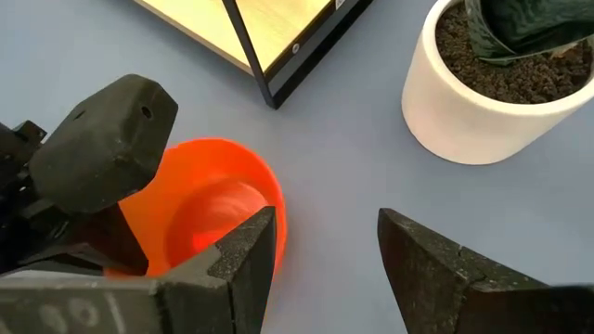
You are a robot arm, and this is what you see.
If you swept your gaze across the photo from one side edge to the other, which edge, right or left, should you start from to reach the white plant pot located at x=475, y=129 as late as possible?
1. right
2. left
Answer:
2. left
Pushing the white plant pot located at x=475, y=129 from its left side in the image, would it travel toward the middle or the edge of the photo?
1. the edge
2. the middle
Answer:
1. the edge
